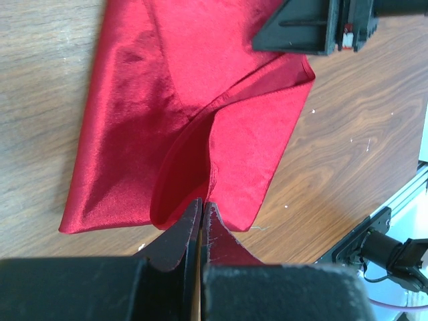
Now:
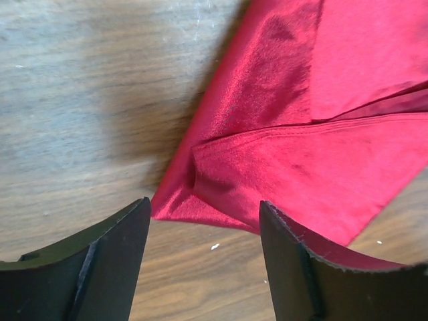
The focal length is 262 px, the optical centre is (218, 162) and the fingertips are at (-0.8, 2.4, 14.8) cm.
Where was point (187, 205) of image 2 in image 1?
[97, 213]
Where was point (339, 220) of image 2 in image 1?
[242, 192]
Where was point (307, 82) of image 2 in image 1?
[172, 89]
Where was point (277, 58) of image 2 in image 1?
[136, 77]
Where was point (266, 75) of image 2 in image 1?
[132, 92]
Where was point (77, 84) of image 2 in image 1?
out of view
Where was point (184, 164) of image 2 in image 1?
[81, 181]
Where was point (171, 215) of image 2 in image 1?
[84, 226]
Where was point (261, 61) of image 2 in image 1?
[123, 82]
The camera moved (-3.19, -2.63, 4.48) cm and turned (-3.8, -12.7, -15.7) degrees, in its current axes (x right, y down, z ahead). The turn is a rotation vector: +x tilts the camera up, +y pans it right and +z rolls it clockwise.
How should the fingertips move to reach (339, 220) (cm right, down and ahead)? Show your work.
In image 1: (242, 192)
Lens distortion: small
Without the rotation = (242, 192) rotated by (3.8, 12.7, 15.7) degrees = (295, 189)
Parallax in x = 295 - 339 = -44 px
Pixels from centre = 295 - 218 = 77 px
Depth = (focal length * move right - pixels from centre * move ahead) / parallax = (262 * (-3.19) - 77 * 4.48) / (-44) = (-835.78 - 344.96) / (-44) = -1180.74 / (-44) = 26.8 cm
Right of the camera = (x - centre x) * depth / focal length = (339 - 218) * 26.8 / 262 = 12.4 cm
Down from the camera = (y - centre y) * depth / focal length = (220 - 162) * 26.8 / 262 = 5.9 cm
Offset = (right, down, depth) - fingertips = (12.4, 5.9, 26.8) - (-0.8, 2.4, 14.8) = (13.2, 3.5, 12.0) cm
Between the fingers? no
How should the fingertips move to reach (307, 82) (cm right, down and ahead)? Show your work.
In image 1: (172, 89)
Lens distortion: small
Without the rotation = (172, 89) rotated by (3.8, 12.7, 15.7) degrees = (254, 69)
Parallax in x = 254 - 307 = -53 px
Pixels from centre = 254 - 218 = 36 px
Depth = (focal length * move right - pixels from centre * move ahead) / parallax = (262 * (-3.19) - 36 * 4.48) / (-53) = (-835.78 - 161.28) / (-53) = -997.06 / (-53) = 18.8 cm
Right of the camera = (x - centre x) * depth / focal length = (307 - 218) * 18.8 / 262 = 6.4 cm
Down from the camera = (y - centre y) * depth / focal length = (82 - 162) * 18.8 / 262 = -5.7 cm
Offset = (right, down, depth) - fingertips = (6.4, -5.7, 18.8) - (-0.8, 2.4, 14.8) = (7.2, -8.1, 4.0) cm
Between the fingers? no
